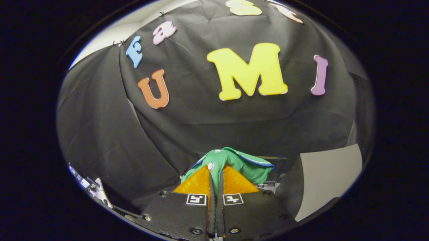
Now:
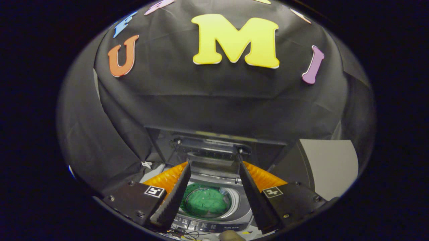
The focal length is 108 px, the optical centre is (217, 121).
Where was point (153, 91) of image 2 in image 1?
[191, 120]
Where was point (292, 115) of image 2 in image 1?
[306, 126]
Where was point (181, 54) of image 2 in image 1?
[208, 90]
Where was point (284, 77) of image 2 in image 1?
[295, 96]
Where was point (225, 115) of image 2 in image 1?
[251, 135]
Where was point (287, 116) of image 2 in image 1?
[301, 128]
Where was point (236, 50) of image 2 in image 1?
[250, 84]
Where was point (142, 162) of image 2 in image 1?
[180, 176]
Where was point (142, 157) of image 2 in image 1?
[180, 171]
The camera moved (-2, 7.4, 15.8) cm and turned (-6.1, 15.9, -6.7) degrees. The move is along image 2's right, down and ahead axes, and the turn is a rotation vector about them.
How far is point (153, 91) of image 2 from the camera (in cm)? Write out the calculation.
Same point in image 1: (191, 120)
Lens distortion: too large to triangulate
Estimated depth: about 47.4 cm
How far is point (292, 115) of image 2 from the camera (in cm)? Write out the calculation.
Same point in image 1: (306, 126)
Lens distortion: too large to triangulate
Estimated depth: about 50.6 cm
